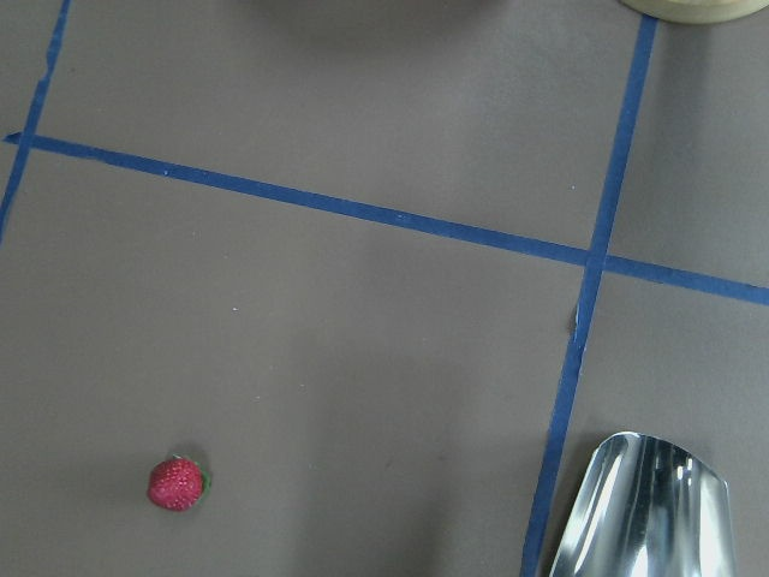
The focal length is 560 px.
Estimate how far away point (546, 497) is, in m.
0.325
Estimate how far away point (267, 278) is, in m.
0.363
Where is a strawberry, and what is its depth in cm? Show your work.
Location: (180, 481)
Opposite edges: (157, 465), (195, 503)
Size in pixels = sqrt((195 - 157)^2 + (503 - 465)^2) = 54 px
True size: about 3.3 cm
Depth = focal length * true size / size in pixels = 560 * 3.3 / 54 = 34.2 cm
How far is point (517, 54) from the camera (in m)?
0.354
